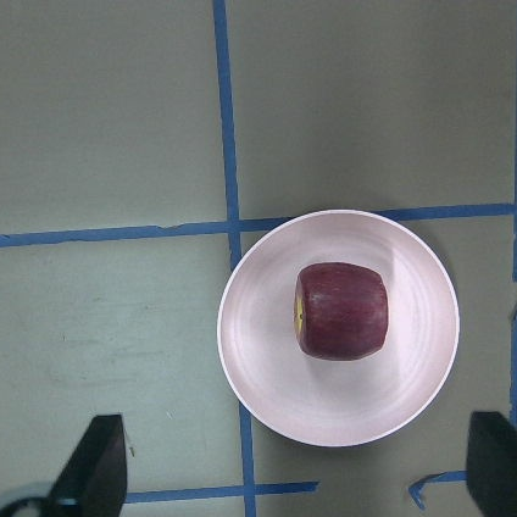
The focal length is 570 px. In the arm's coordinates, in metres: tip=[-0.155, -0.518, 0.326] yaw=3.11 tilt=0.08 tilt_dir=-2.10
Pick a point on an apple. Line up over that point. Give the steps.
Apple: at (339, 310)
Spot straight below the gripper: (263, 284)
Offset right in the picture ≈ 0.052 m
Offset up in the picture ≈ -0.010 m
Picture right, in the arm's axes = (cos(yaw), sin(yaw)) = (cos(3.11), sin(3.11)) = (-1.000, 0.032)
Picture up, in the arm's axes = (-sin(yaw), cos(yaw)) = (-0.032, -1.000)
Move = offset right * picture right + offset up * picture up = 0.052 * (-1.000, 0.032) + (-0.010) * (-0.032, -1.000) = (-0.052, 0.012) m
New position = tip + move = (-0.155, -0.518) + (-0.052, 0.012) = (-0.207, -0.506) m
Length of the move = sqrt((-0.052)^2 + 0.012^2) = 0.053 m
Lined up before moving (within 0.02 m)? 0.053 >= 0.02, so no
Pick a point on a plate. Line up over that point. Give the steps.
Plate: at (315, 401)
Spot straight below the gripper: (263, 284)
Offset right in the picture ≈ 0.043 m
Offset up in the picture ≈ -0.104 m
Picture right, in the arm's axes = (cos(yaw), sin(yaw)) = (cos(3.11), sin(3.11)) = (-1.000, 0.032)
Picture up, in the arm's axes = (-sin(yaw), cos(yaw)) = (-0.032, -1.000)
Move = offset right * picture right + offset up * picture up = 0.043 * (-1.000, 0.032) + (-0.104) * (-0.032, -1.000) = (-0.040, 0.105) m
New position = tip + move = (-0.155, -0.518) + (-0.040, 0.105) = (-0.195, -0.413) m
Length of the move = sqrt((-0.040)^2 + 0.105^2) = 0.112 m
Lined up before moving (within 0.02 m)? 0.112 >= 0.02, so no
